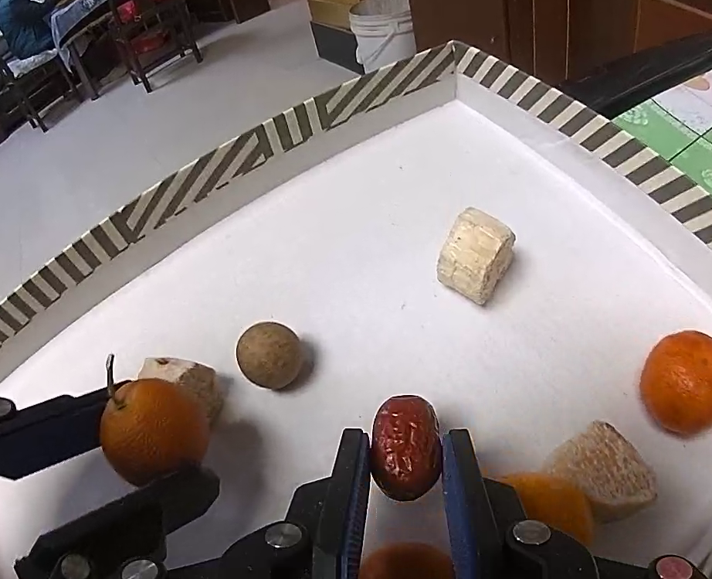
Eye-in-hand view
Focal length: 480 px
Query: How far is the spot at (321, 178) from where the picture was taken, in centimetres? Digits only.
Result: 21.7
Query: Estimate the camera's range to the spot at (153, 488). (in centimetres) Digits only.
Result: 10.3
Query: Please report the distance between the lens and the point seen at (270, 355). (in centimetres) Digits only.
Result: 14.7
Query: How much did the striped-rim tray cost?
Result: Can't tell from a photo.
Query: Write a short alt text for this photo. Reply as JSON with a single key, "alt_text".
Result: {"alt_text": "Black robot grippers holding a wrinkled red fruit and an orange one above a white tray with a striped rim"}
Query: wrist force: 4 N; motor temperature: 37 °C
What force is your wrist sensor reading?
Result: My wrist force sensor reads 4 N.
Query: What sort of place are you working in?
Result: I'm working indoors, in a room with a pale floor and wooden furniture in the background.
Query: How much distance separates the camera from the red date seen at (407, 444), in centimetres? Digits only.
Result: 11.3
